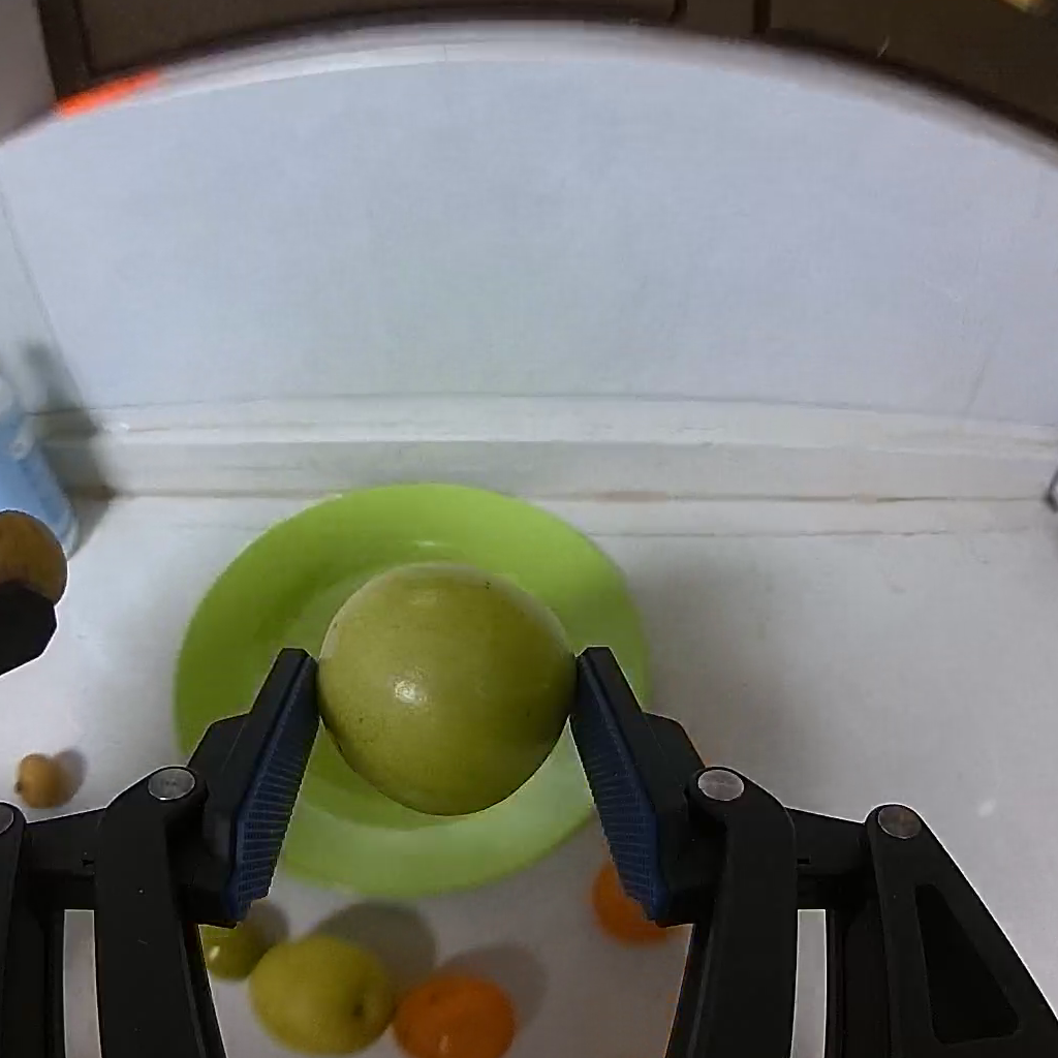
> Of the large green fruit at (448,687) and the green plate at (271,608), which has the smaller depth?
Looks like the large green fruit.
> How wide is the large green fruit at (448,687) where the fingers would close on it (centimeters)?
I'd put it at 4.7 cm.
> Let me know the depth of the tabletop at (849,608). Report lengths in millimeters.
Maybe 303 mm.
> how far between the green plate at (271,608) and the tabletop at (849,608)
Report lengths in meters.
roughly 0.318 m
